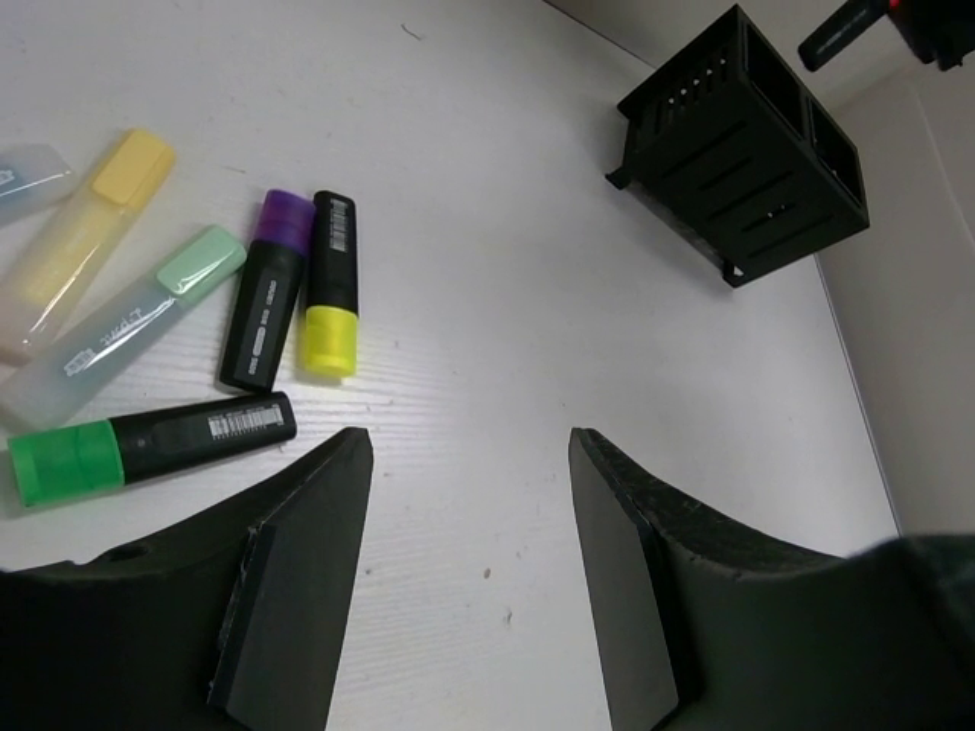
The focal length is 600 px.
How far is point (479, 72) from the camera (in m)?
0.457
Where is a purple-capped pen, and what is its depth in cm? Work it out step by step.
Location: (271, 274)
Endpoints: (239, 283), (296, 299)
Size in pixels = √((296 - 239)² + (299 - 283)²) = 59 px
True size ≈ 2.7 cm
Distance from the camera = focal length × true size / size in pixels = 600 × 2.7 / 59 = 27.5 cm
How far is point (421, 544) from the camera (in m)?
0.308
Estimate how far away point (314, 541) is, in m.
0.102
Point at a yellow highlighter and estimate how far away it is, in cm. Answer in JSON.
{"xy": [58, 265], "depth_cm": 23.7}
